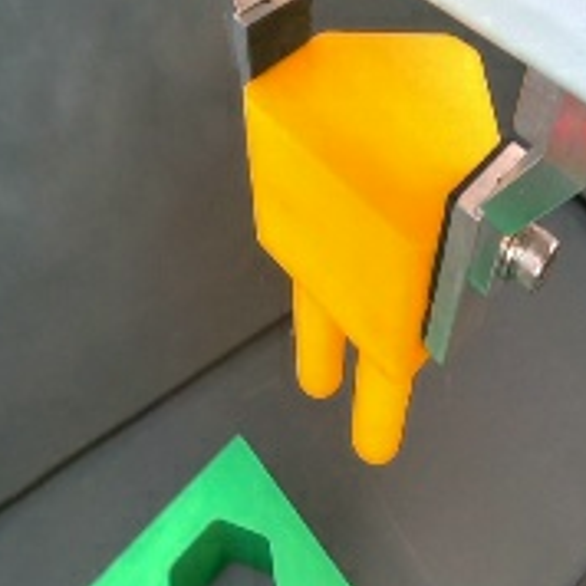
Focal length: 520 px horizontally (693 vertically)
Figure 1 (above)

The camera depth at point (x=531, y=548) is 0.280 m.
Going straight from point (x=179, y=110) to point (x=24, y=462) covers 0.184 m.
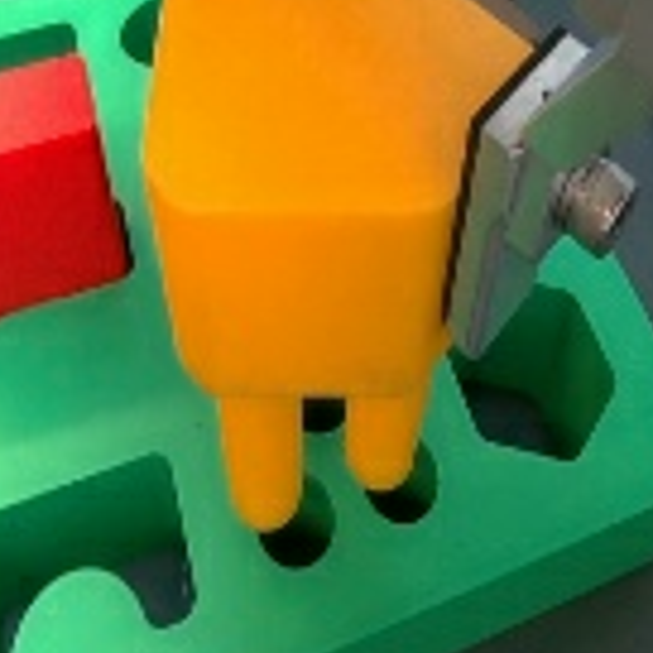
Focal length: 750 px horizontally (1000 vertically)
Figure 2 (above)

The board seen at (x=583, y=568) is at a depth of 0.231 m.
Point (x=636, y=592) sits 0.256 m from the camera.
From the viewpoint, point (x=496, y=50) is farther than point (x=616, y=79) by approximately 0.030 m.
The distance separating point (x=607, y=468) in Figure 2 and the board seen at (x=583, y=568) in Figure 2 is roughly 0.028 m.
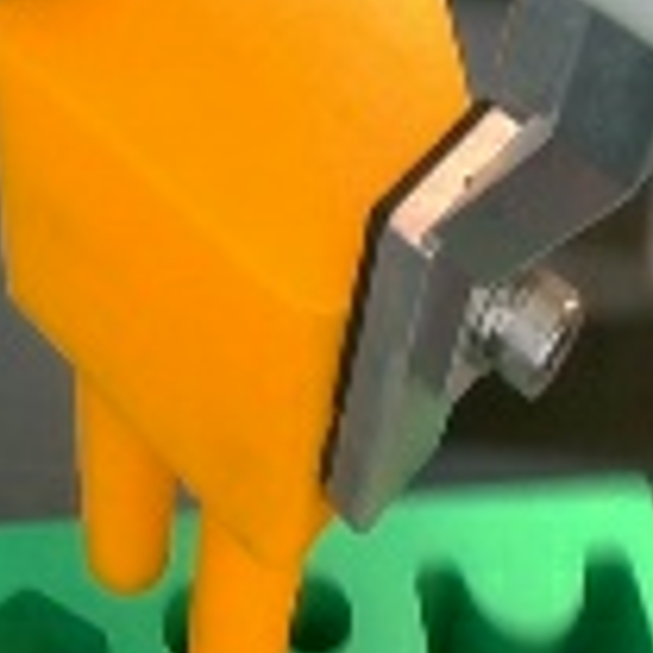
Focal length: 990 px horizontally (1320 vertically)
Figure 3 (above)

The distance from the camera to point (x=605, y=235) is 0.430 m.
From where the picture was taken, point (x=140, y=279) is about 0.131 m away.
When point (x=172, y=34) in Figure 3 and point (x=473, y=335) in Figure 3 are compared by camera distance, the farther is point (x=172, y=34) in Figure 3.
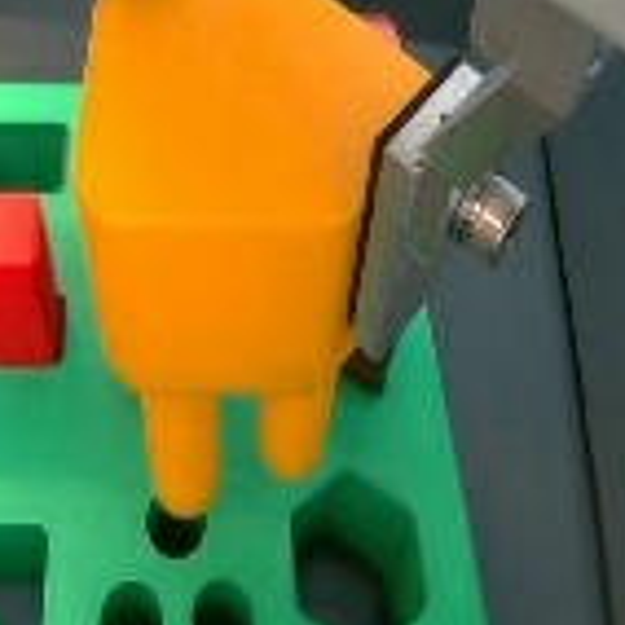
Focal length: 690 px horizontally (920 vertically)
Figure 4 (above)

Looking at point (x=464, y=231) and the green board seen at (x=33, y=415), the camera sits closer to point (x=464, y=231).
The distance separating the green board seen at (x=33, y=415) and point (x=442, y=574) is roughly 0.159 m.
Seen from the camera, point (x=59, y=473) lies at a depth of 0.245 m.
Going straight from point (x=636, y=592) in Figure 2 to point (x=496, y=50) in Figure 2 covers 0.185 m.
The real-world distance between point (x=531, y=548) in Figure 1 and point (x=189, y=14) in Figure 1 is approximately 0.313 m.
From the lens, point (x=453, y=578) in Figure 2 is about 0.203 m away.
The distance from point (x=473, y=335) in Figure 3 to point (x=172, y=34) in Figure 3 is 0.054 m.
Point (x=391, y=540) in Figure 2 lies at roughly 0.207 m from the camera.
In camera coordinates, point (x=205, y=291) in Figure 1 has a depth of 0.340 m.
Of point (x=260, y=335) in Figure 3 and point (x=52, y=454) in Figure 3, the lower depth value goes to point (x=260, y=335) in Figure 3.
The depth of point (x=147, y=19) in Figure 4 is 0.132 m.
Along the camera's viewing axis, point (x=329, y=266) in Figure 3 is 0.117 m out.
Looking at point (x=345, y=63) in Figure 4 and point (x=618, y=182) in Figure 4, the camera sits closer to point (x=345, y=63) in Figure 4.
